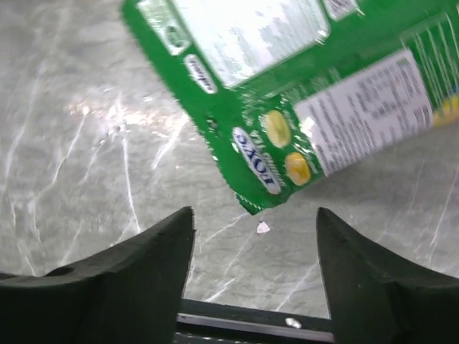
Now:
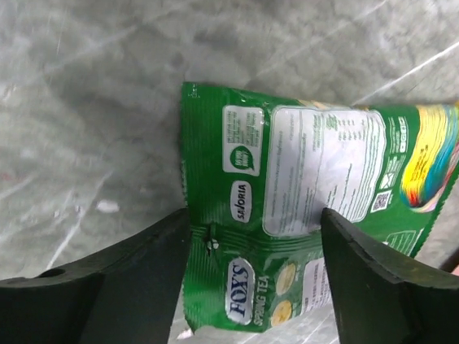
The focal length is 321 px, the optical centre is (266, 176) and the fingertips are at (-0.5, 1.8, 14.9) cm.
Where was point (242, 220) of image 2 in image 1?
[212, 91]
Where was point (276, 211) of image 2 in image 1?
[220, 65]
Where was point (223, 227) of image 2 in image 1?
[207, 104]
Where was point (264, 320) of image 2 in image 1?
[284, 179]
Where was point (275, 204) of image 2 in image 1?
[214, 59]
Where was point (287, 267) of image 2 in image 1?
[269, 116]
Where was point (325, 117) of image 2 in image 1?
out of view
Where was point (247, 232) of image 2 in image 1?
[221, 98]
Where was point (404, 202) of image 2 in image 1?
out of view
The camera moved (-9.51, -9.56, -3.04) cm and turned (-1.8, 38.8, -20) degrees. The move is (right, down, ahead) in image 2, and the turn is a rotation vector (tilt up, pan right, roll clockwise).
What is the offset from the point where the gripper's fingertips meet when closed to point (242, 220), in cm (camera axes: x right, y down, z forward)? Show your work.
In image 1: (212, 91)
Lens distortion: small
Without the rotation = (212, 91) rotated by (1.8, -38.8, 20) degrees = (-29, -27)
Parallax in x = -29 − 242 = -271 px
Pixels from centre = -29 − 266 = -295 px
Depth = (focal length × move right − pixels from centre × move ahead) ÷ parallax = (321 × (-9.51) − (-295) × (-3.04)) ÷ (-271) = (-3052.71 − 896.8) ÷ (-271) = -3949.51 ÷ (-271) = 14.6 cm
Right of the camera = (x − centre x) × depth ÷ focal length = (242 − 266) × 14.6 ÷ 321 = -1.1 cm
Down from the camera = (y − centre y) × depth ÷ focal length = (220 − 176) × 14.6 ÷ 321 = 2.0 cm
Offset = (right, down, depth) − fingertips = (-1.1, 2.0, 14.6) − (-0.5, 1.8, 14.9) = (-0.6, 0.2, -0.3) cm
Between the fingers? yes
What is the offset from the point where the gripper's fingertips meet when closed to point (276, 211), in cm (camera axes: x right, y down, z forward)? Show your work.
In image 1: (220, 65)
Lens distortion: small
Without the rotation = (220, 65) rotated by (1.8, -38.8, 20) degrees = (-1, -51)
Parallax in x = -1 − 276 = -277 px
Pixels from centre = -1 − 266 = -267 px
Depth = (focal length × move right − pixels from centre × move ahead) ÷ parallax = (321 × (-9.51) − (-267) × (-3.04)) ÷ (-277) = (-3052.71 − 811.68) ÷ (-277) = -3864.39 ÷ (-277) = 14.0 cm
Right of the camera = (x − centre x) × depth ÷ focal length = (276 − 266) × 14.0 ÷ 321 = 0.4 cm
Down from the camera = (y − centre y) × depth ÷ focal length = (211 − 176) × 14.0 ÷ 321 = 1.5 cm
Offset = (right, down, depth) − fingertips = (0.4, 1.5, 14.0) − (-0.5, 1.8, 14.9) = (0.9, -0.3, -0.9) cm
Between the fingers? yes
